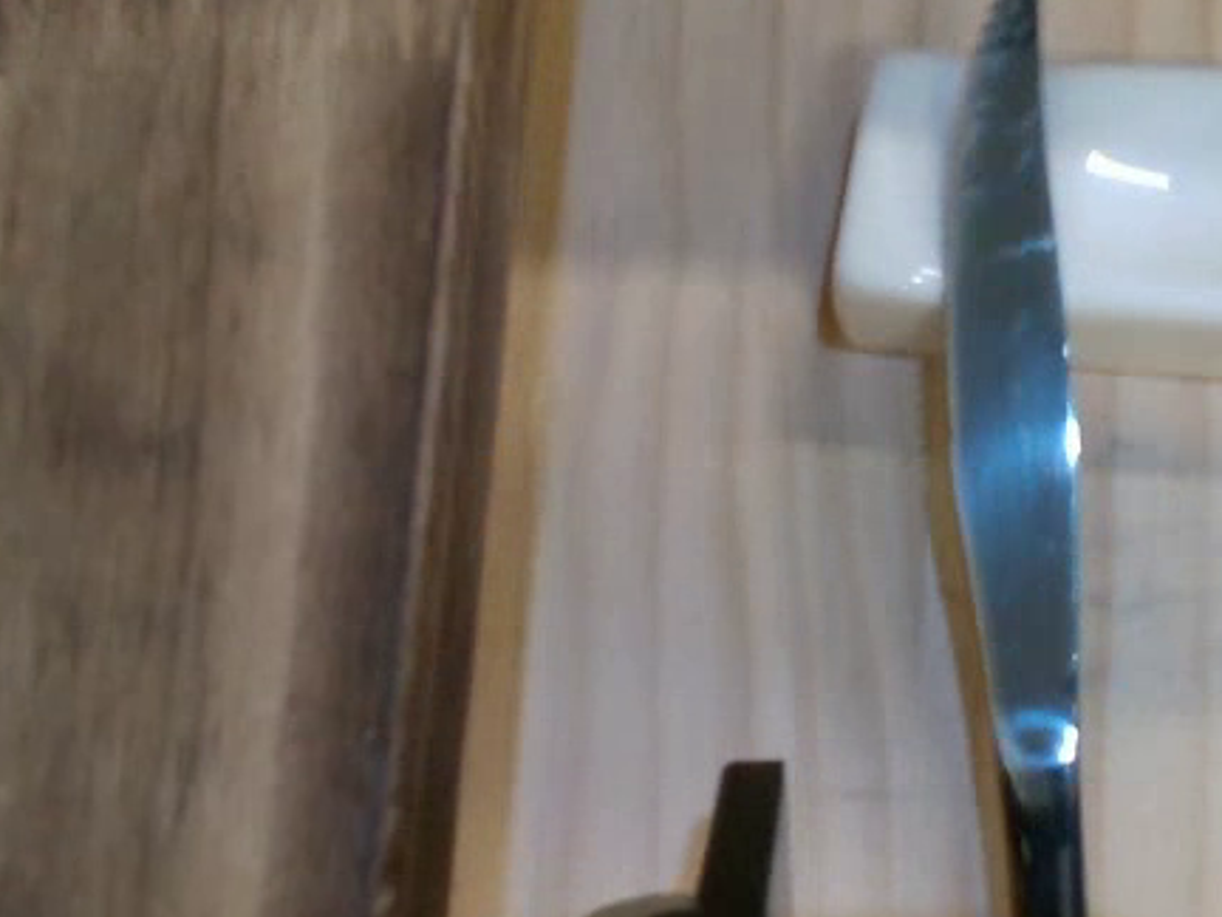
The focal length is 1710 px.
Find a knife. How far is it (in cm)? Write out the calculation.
Pixel: (1019, 539)
Edges: (959, 522), (1075, 516)
Apparent size = √((1075 - 959)² + (522 - 516)²) = 116 px
Physical size ≈ 1.5 cm
Distance from the camera = focal length · physical size / apparent size = 1710 · 1.5 / 116 = 22.1 cm
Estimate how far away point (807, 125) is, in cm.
27.4
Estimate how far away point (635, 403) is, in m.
0.267
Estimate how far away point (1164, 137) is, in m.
0.240
